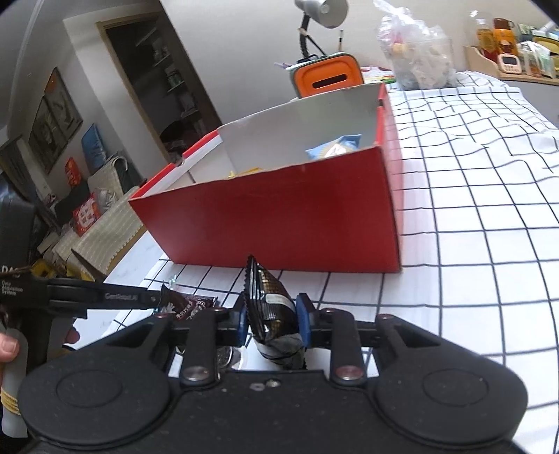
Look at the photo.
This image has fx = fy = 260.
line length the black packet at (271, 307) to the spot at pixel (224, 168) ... 33.9 cm
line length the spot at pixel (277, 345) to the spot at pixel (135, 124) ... 227.2 cm
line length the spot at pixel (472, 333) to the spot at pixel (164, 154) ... 238.1 cm
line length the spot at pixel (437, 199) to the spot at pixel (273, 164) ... 25.6 cm
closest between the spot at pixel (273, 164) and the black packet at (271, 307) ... The black packet at (271, 307)
